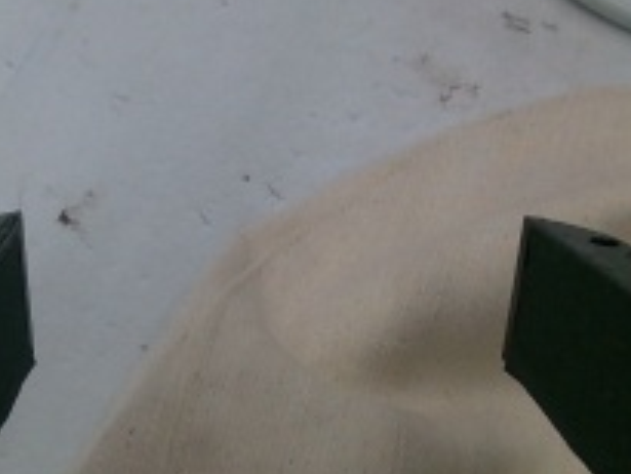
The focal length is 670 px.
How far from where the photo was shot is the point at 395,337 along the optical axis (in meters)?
0.166

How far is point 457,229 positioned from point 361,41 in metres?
0.068

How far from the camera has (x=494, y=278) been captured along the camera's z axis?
17.0 cm

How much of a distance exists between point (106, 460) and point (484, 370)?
93mm

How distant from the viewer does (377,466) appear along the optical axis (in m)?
0.155

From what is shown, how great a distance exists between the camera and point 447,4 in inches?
8.36

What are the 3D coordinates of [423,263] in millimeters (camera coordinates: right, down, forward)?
(26, 6, 172)

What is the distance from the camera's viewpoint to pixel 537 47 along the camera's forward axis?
0.208m

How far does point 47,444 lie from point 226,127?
99 mm

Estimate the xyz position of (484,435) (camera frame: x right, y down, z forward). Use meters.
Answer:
(0.037, 0.045, 0.162)

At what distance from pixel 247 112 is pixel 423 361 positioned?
0.280ft

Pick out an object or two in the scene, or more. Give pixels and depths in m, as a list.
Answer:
- cap (383,466): 0.155 m

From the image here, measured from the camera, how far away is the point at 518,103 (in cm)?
20.1

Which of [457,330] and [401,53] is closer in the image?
[457,330]

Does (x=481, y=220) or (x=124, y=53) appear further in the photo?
(x=124, y=53)

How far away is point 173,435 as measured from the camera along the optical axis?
0.157 m

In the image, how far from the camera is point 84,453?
0.159 metres
